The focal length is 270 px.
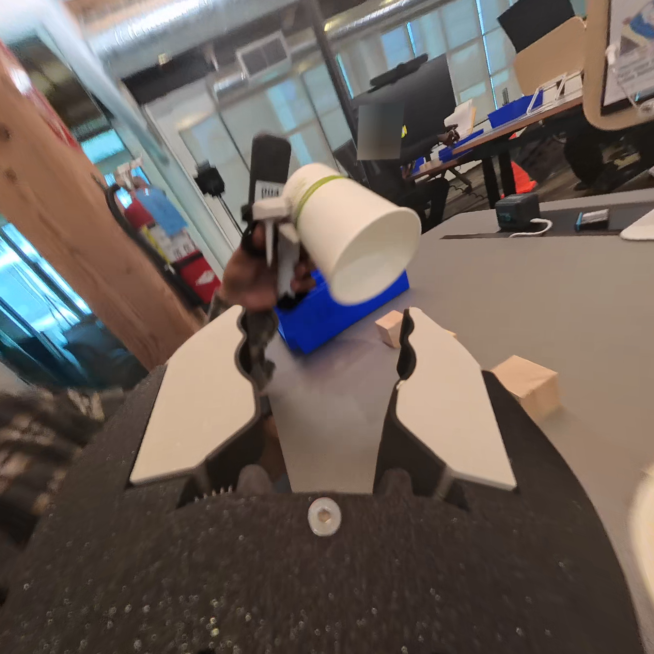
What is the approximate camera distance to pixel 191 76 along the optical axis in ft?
12.161

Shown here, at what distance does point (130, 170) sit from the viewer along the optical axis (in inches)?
26.57

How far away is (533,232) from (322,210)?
538 mm

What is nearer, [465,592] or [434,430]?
[465,592]

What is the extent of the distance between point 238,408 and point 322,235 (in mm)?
141

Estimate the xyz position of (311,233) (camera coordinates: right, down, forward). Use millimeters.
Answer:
(-11, -67, 199)

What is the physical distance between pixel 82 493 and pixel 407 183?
279.5 cm

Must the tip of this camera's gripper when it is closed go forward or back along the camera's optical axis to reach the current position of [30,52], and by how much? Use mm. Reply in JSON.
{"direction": "forward", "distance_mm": 1550}

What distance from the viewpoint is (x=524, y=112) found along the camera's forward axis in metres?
1.878

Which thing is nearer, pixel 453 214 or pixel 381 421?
pixel 381 421

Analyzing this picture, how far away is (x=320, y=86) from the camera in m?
4.656

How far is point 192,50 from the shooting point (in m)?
3.351

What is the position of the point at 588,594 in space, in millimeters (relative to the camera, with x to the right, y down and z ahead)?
(42, 43, 44)

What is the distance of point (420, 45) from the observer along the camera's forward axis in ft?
15.611

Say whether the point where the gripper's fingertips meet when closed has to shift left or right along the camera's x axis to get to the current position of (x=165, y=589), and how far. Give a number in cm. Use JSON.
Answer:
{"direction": "left", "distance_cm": 2.4}

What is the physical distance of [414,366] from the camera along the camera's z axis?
0.090m

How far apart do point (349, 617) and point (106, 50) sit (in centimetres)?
374.3

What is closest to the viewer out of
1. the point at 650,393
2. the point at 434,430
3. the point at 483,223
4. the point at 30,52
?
the point at 434,430

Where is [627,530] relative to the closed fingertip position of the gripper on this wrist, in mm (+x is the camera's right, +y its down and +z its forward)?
(179, 130, 20)

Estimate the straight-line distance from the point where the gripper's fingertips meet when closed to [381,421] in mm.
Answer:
220

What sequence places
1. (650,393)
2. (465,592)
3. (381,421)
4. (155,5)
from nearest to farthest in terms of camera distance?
1. (465,592)
2. (650,393)
3. (381,421)
4. (155,5)

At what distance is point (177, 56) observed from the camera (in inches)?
130.96

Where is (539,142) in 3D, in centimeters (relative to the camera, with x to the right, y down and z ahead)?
(172.9, -149.9, 223.0)

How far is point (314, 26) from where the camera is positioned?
1097 mm

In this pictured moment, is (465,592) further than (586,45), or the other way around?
(586,45)

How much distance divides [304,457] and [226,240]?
16.182 feet

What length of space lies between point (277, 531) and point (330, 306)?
0.481 m
